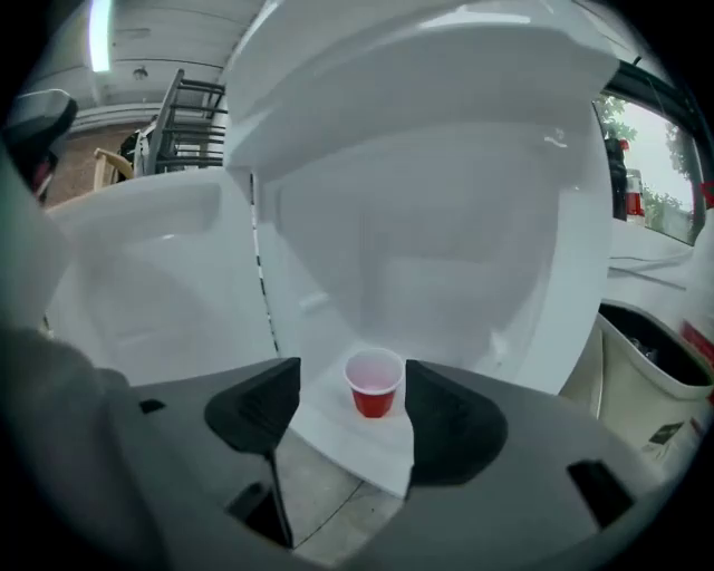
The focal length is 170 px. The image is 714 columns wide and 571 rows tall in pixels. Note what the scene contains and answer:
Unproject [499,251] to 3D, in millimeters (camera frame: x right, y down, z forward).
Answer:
(260, -55, 252)

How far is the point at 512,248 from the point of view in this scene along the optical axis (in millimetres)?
237

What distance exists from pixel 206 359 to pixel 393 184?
643 millimetres

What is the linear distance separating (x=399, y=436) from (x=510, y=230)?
465 millimetres

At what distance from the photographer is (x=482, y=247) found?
10.50 inches

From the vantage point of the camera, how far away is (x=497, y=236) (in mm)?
248

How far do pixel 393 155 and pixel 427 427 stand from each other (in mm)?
399

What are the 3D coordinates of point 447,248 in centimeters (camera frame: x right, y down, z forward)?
(17.6, -6.4, 29.9)

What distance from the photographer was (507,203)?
0.733ft

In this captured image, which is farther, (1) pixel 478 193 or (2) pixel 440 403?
(1) pixel 478 193

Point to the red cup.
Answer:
[374,384]

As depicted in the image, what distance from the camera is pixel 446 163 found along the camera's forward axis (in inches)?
9.96

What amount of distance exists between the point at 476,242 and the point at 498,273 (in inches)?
2.85

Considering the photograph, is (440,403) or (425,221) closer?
(440,403)

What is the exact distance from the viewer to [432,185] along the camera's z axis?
0.915 feet

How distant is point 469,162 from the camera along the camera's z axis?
0.233m

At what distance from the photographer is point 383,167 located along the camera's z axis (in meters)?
0.308
